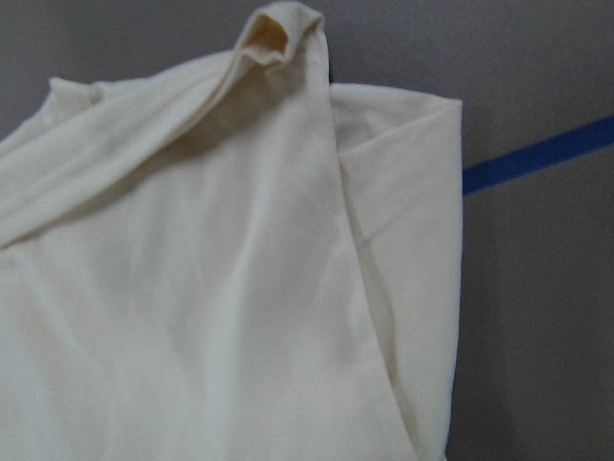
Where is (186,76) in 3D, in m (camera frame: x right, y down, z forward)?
(-0.053, -0.067, 0.205)

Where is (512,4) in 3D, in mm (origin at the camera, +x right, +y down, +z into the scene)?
(77, -86, 178)

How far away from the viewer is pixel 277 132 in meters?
0.20

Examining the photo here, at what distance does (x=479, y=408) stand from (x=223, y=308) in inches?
4.48

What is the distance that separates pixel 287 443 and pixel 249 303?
2.42 inches

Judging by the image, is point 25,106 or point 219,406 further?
point 25,106

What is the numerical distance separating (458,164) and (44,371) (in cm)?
22.2

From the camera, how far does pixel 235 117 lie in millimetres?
204

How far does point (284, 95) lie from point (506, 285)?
0.386ft

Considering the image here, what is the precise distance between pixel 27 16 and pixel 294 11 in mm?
141

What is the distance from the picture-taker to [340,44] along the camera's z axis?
0.640ft

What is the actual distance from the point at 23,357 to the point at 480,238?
0.751 feet

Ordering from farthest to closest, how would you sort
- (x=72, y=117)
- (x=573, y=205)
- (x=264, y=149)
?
(x=72, y=117) > (x=264, y=149) > (x=573, y=205)

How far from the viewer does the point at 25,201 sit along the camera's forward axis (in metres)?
0.24

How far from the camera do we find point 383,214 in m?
0.19

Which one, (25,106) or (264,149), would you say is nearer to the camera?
(264,149)

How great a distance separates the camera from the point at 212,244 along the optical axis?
0.692 feet

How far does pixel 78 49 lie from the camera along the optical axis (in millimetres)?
225

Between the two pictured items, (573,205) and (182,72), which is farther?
(182,72)

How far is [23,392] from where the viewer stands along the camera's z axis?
0.24m

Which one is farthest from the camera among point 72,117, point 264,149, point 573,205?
point 72,117

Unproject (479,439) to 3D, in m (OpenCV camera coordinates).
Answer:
(0.069, 0.084, 0.190)

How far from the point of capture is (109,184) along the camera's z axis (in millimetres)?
221
